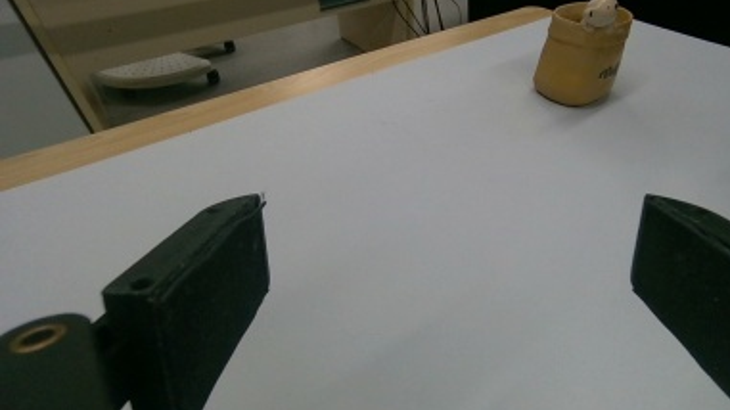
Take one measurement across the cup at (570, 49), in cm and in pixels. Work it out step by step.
True size ≈ 6.8 cm
Edges: (545, 42), (617, 63)
Size in pixels = √((617 − 545)² + (63 − 42)²) = 75 px
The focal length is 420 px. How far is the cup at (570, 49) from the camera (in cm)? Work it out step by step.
Distance = focal length × true size ÷ size in pixels = 420 × 6.8 ÷ 75 = 38.1 cm
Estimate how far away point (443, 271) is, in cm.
25.6
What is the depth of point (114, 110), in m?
1.63
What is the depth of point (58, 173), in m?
0.37
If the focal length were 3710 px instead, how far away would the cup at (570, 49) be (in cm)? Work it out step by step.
Distance = focal length × true size ÷ size in pixels = 3710 × 6.8 ÷ 75 = 336.4 cm
